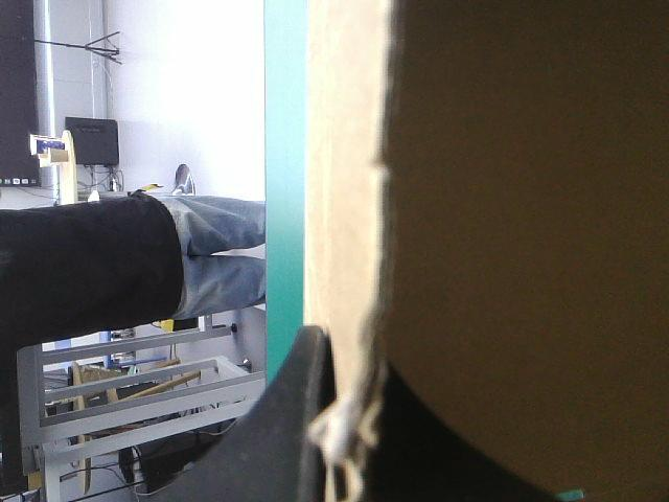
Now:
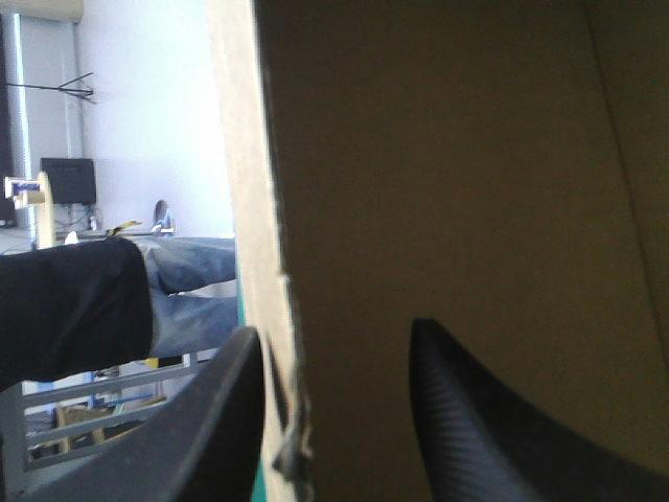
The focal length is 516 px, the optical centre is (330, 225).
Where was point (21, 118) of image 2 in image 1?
[47, 76]
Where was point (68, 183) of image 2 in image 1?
[91, 143]
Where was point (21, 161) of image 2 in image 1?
[46, 119]
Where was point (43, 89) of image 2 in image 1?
[69, 47]
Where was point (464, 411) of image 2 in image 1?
on the gripper
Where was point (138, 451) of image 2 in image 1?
on the gripper
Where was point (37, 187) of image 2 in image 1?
[62, 145]
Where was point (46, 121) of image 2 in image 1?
[72, 80]
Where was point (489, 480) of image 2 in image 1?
on the gripper
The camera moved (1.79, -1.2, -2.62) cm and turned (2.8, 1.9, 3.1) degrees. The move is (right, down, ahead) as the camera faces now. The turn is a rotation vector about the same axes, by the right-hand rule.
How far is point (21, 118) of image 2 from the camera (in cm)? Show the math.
Match in image 1: (47, 76)
Lens distortion: small
Without the rotation = (47, 76) rotated by (-2.8, -1.9, -3.1) degrees = (21, 116)
Parallax in y = 116 - 118 = -2 px, too small to triangulate
Depth by eye ~ 444.9 cm
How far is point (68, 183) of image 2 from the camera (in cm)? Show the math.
Match in image 1: (91, 143)
Lens distortion: small
Without the rotation = (91, 143) rotated by (-2.8, -1.9, -3.1) degrees = (68, 181)
Parallax in y = 181 - 183 = -2 px, too small to triangulate
Depth by eye ~ 450.3 cm
